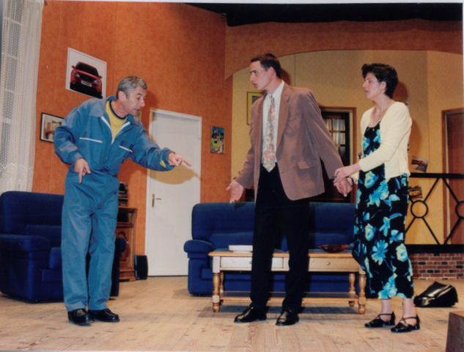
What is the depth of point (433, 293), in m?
3.703
